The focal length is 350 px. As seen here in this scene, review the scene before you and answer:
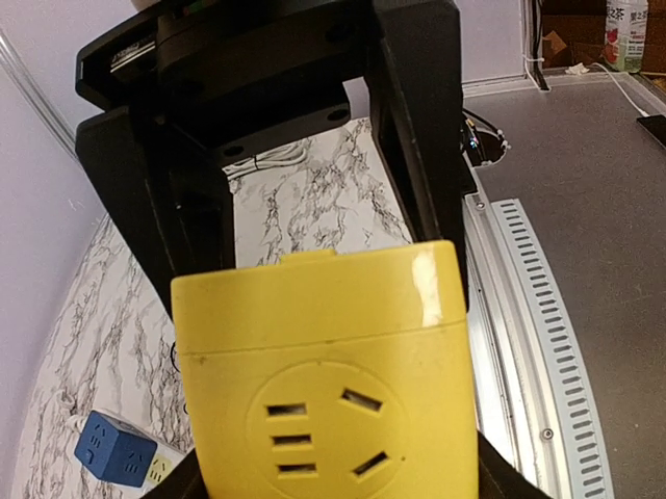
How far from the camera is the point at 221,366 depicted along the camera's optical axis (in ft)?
0.198

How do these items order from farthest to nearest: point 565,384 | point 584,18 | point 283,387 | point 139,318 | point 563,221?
point 584,18
point 139,318
point 563,221
point 565,384
point 283,387

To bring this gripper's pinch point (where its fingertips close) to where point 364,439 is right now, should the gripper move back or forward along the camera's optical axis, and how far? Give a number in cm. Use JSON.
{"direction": "back", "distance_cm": 3.6}

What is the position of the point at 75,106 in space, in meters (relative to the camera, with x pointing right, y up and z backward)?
(-0.603, 0.342, -0.595)

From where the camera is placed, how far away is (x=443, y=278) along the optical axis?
6.1 cm

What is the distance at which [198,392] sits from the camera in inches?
2.37

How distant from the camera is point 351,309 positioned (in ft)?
0.199

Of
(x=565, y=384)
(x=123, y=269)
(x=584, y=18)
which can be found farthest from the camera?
(x=584, y=18)

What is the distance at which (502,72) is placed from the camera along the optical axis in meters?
0.574

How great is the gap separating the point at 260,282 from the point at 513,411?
29.4cm

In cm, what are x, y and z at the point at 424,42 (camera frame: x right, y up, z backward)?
(1.9, 4.8, -6.7)

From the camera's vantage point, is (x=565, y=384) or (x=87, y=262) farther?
(x=87, y=262)

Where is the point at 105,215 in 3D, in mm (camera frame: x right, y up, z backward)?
(-579, 101, -735)

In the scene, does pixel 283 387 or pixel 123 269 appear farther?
pixel 123 269

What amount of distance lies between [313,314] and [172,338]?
1.452 feet

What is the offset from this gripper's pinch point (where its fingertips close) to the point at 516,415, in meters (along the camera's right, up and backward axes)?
(0.155, -0.087, -0.169)

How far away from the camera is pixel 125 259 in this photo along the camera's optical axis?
1.906 feet

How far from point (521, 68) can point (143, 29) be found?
712 millimetres

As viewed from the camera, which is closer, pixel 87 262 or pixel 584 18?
pixel 87 262

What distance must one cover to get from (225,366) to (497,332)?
0.313m

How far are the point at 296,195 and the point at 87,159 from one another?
18.41 inches

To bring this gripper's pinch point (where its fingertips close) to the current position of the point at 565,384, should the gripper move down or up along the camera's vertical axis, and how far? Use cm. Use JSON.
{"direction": "down", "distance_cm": 6.3}

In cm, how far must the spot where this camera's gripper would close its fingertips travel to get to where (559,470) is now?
25.7

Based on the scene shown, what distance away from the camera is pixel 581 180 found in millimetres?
388

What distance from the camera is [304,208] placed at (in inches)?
19.96

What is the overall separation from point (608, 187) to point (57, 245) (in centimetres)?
101.1

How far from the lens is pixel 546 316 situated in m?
0.306
